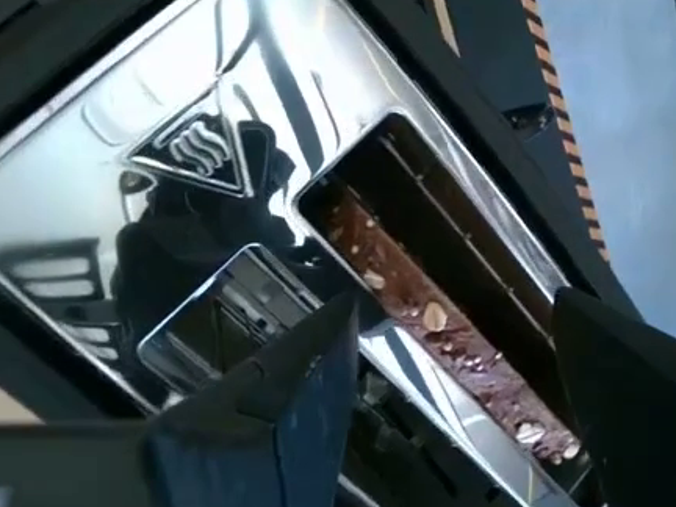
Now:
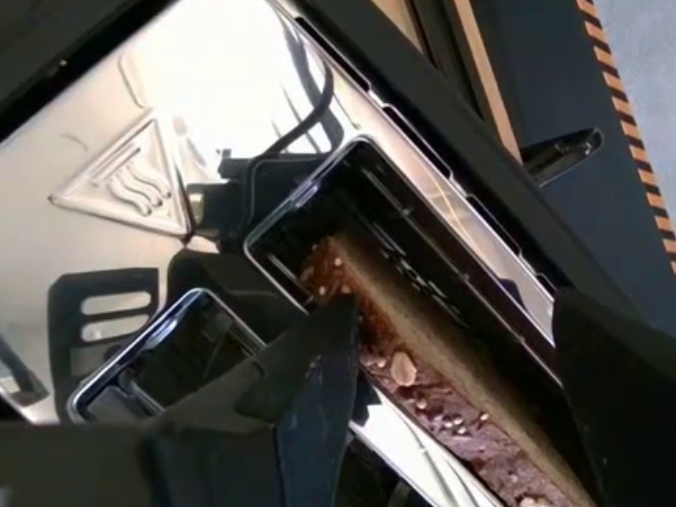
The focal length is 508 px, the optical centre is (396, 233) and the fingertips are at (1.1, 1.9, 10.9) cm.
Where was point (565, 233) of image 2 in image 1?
[557, 200]
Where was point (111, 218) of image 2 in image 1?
[175, 178]
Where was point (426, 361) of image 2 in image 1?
[452, 310]
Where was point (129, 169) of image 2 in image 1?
[192, 135]
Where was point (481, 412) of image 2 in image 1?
[496, 352]
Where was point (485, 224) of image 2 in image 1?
[493, 186]
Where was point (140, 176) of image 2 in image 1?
[202, 140]
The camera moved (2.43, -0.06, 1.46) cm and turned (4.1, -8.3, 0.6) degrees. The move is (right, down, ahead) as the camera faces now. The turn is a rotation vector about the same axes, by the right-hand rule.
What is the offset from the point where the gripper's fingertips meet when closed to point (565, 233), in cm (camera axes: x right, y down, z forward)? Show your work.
In image 1: (557, 200)
Lens distortion: small
With the camera's turn undone = (557, 200) rotated by (-4.1, 8.3, -0.6) degrees = (642, 233)
Disparity in x = 642 − 565 = 77 px
Pixels from centre = 642 − 396 = 246 px
Depth = (focal length × move right − pixels from centre × move ahead) / disparity = (508 × 2.43 − 246 × 1.46) / 77 = (1234.44 − 359.16) / 77 = 875.28 / 77 = 11.4 cm
Right of the camera = (x − centre x) × depth / focal length = (565 − 396) × 11.4 / 508 = 3.8 cm
Down from the camera = (y − centre y) × depth / focal length = (233 − 233) × 11.4 / 508 = 0.0 cm
From the fingertips = (right, down, depth) − fingertips = (3.8, 0.0, 11.4) − (1.1, 1.9, 10.9) = (2.7, -1.9, 0.5) cm
Is that point where the fingertips would close? maybe
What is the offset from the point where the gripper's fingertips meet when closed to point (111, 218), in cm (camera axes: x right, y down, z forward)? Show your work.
In image 1: (175, 178)
Lens distortion: small
With the camera's turn undone = (175, 178) rotated by (-4.1, 8.3, -0.6) degrees = (258, 218)
Disparity in x = 258 − 111 = 147 px
Pixels from centre = 258 − 396 = -138 px
Depth = (focal length × move right − pixels from centre × move ahead) / disparity = (508 × 2.43 − (-138) × 1.46) / 147 = (1234.44 − (-201.48)) / 147 = 1435.92 / 147 = 9.8 cm
Right of the camera = (x − centre x) × depth / focal length = (111 − 396) × 9.8 / 508 = -5.5 cm
Down from the camera = (y − centre y) × depth / focal length = (218 − 233) × 9.8 / 508 = -0.3 cm
From the fingertips = (right, down, depth) − fingertips = (-5.5, -0.3, 9.8) − (1.1, 1.9, 10.9) = (-6.6, -2.2, -1.1) cm
Is that point where the fingertips would close? no
